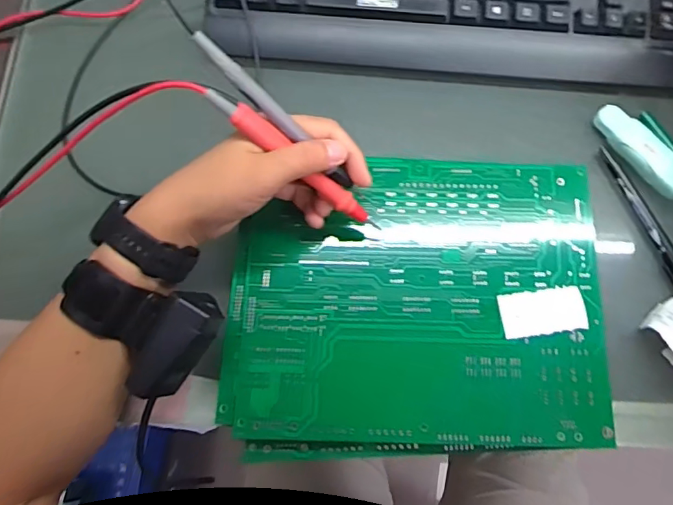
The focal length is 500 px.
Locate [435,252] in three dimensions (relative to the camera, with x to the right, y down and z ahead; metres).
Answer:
(0.071, 0.000, 0.362)

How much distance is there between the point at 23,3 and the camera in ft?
1.504

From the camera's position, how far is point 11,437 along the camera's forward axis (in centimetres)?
28.5

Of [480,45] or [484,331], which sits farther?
[480,45]

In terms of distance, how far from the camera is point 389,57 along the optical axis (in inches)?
16.23

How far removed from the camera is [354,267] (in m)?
0.362

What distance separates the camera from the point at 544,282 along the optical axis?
35.7 centimetres

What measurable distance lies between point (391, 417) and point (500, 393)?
0.075 metres

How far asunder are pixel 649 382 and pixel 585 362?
6.2 cm

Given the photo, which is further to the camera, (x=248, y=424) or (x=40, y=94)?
(x=40, y=94)

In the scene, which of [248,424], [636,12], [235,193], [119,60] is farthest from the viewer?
[119,60]

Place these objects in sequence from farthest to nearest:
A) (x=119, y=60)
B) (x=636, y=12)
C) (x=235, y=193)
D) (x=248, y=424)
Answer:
(x=119, y=60), (x=636, y=12), (x=248, y=424), (x=235, y=193)

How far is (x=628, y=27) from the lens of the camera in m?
0.400

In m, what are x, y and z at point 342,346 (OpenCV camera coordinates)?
(0.004, 0.065, 0.345)

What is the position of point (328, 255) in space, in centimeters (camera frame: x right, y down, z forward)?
(-0.6, 0.2, 36.4)

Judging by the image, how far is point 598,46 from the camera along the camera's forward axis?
0.410 meters

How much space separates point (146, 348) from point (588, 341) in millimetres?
291

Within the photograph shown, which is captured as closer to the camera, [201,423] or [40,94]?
[201,423]

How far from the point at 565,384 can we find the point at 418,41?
0.926 feet

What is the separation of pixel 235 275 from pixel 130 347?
8.5 centimetres

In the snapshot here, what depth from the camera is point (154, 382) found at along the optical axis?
1.015ft

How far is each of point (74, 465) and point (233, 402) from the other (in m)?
0.102

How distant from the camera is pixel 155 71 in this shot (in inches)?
18.04
